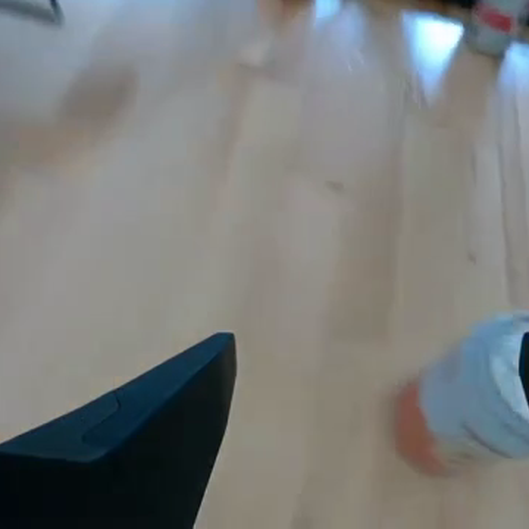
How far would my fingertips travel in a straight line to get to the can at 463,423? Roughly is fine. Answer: 13 centimetres
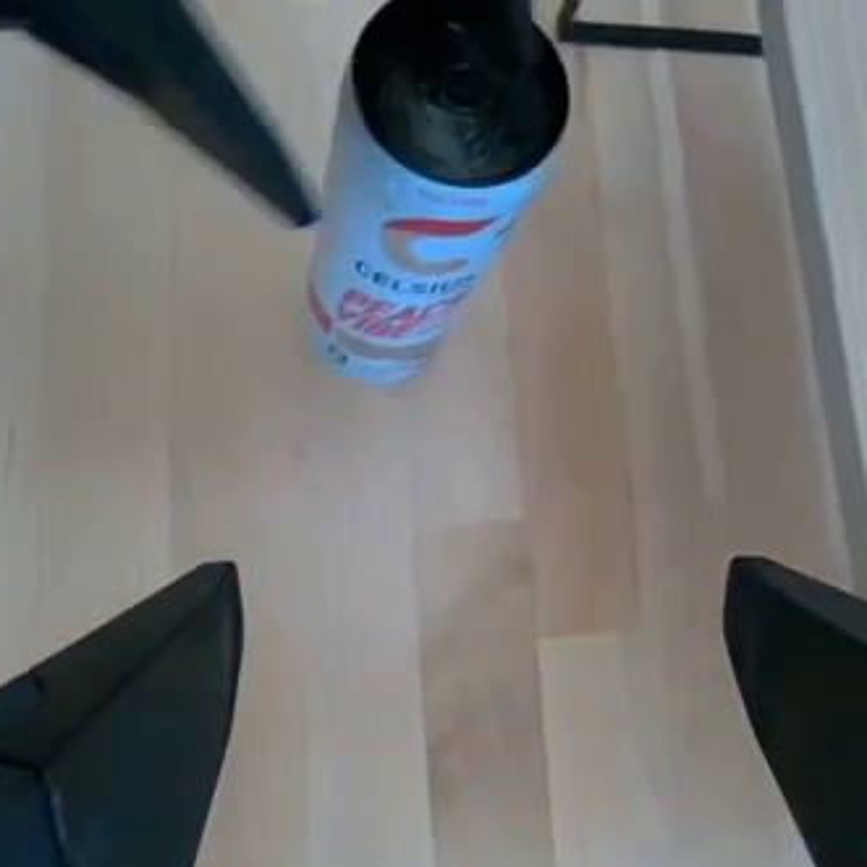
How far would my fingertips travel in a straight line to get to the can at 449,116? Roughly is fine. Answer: 14 centimetres
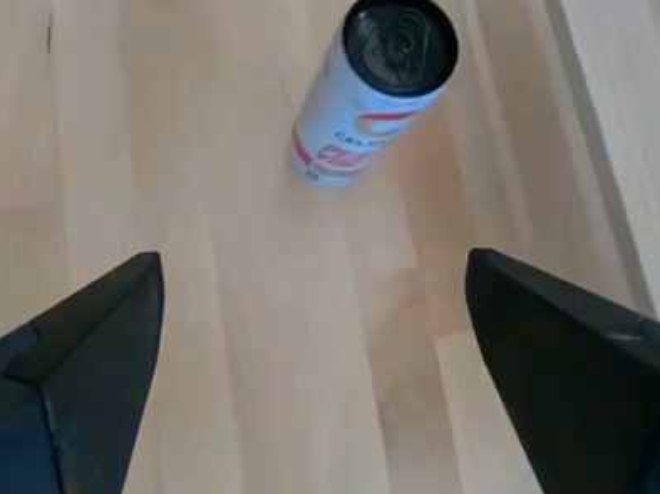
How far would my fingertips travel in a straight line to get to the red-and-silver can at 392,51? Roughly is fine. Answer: 17 centimetres
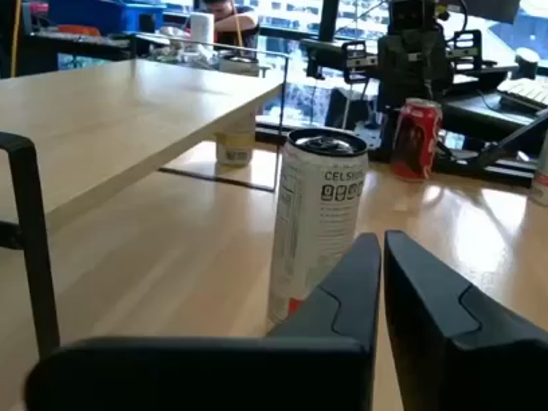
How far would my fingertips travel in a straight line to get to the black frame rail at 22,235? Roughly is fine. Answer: 14 centimetres
